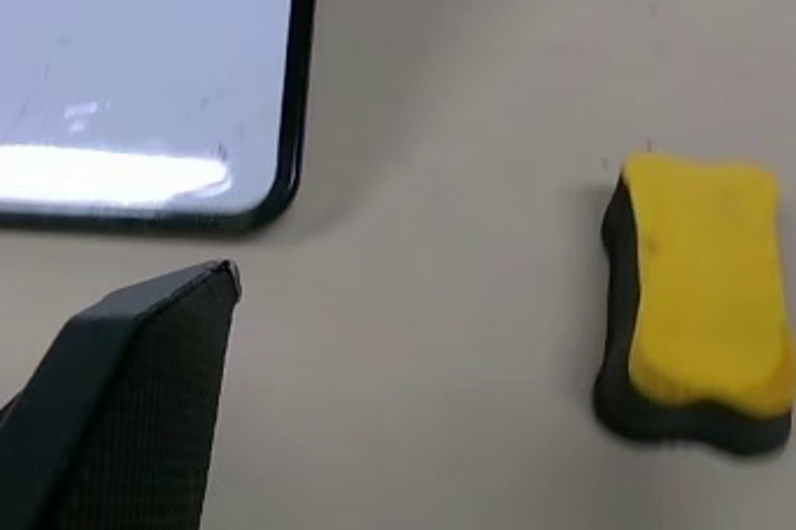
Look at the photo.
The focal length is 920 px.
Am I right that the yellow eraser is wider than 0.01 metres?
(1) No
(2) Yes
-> 2
